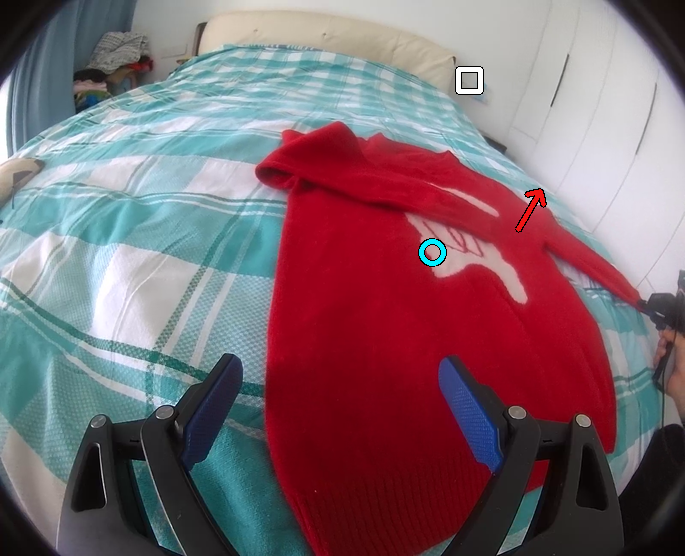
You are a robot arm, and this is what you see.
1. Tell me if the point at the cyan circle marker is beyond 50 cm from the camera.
nope
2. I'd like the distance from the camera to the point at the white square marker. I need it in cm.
Maybe 127.4 cm.
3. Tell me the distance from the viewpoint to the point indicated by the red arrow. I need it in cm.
I'd say 48.4 cm.
